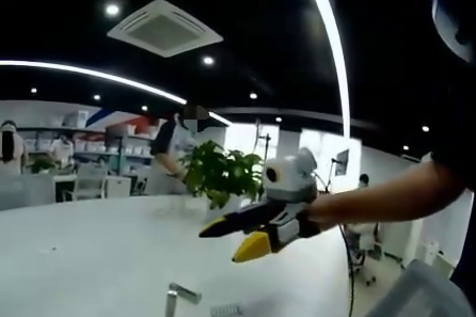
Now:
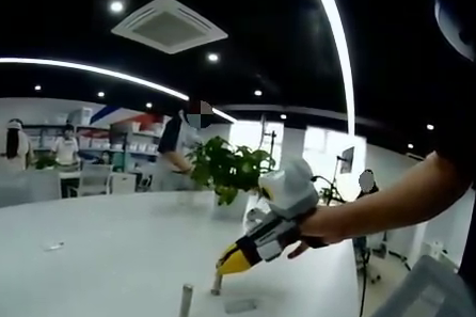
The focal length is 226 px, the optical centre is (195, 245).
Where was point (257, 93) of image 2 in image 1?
[252, 96]
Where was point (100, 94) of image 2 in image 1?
[96, 97]
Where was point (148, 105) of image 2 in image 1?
[144, 108]
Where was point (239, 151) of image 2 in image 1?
[231, 155]
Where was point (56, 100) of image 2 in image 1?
[52, 103]
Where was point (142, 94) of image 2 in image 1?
[138, 97]
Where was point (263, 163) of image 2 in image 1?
[255, 167]
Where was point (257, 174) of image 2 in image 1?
[249, 178]
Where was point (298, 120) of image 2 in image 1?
[293, 122]
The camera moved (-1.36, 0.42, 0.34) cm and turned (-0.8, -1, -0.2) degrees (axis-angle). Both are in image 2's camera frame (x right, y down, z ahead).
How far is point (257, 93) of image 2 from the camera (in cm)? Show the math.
Same point in image 1: (252, 96)
Lens distortion: too large to triangulate
Depth by eye ≈ 386.5 cm
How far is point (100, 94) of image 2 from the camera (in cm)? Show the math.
Same point in image 1: (96, 97)
Lens distortion: too large to triangulate
Depth by eye ≈ 375.7 cm
